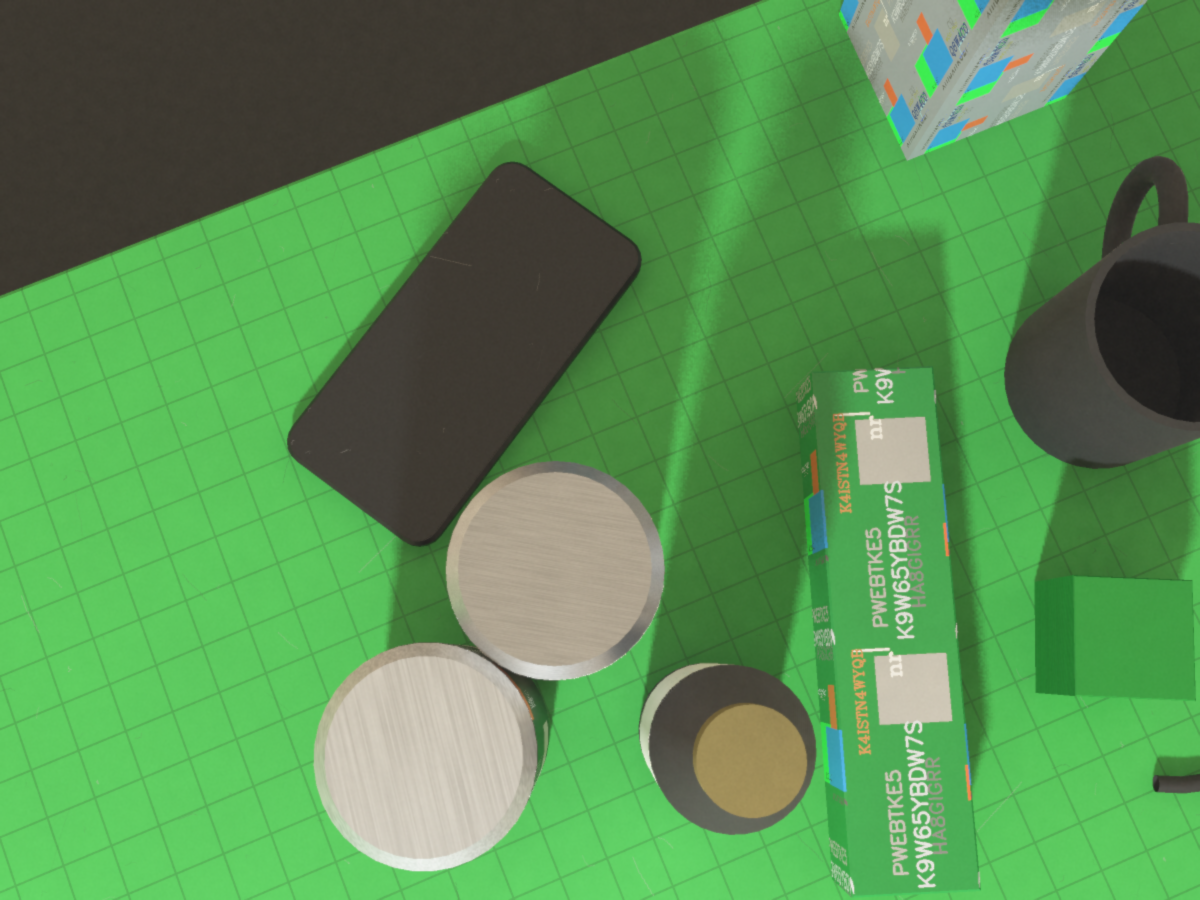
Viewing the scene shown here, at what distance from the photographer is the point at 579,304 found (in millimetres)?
523

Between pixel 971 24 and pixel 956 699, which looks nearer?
pixel 971 24

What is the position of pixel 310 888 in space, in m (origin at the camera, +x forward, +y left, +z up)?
(0.495, 0.109, -0.165)

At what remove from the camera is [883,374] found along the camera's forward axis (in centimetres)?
48.7

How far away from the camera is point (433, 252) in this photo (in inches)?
20.70

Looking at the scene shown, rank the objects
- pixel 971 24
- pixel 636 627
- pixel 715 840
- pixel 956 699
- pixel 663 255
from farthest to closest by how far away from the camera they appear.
pixel 663 255 > pixel 715 840 > pixel 956 699 > pixel 971 24 > pixel 636 627

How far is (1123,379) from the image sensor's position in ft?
1.718

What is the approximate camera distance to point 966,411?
525 mm

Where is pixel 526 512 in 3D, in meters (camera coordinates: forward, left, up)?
(0.395, 0.022, -0.019)

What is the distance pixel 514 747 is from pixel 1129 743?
0.853ft

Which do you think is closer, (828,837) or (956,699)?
(956,699)

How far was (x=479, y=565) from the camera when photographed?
1.289 ft

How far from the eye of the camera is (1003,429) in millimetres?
524

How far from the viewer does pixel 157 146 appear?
1.518 m

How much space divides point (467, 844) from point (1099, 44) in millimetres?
366

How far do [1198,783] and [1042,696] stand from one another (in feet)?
0.211

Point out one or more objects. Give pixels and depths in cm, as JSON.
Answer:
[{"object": "can", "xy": [555, 570], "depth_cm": 39.3}, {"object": "mug", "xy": [1129, 334], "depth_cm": 52.7}]

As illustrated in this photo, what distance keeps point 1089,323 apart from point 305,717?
320 mm
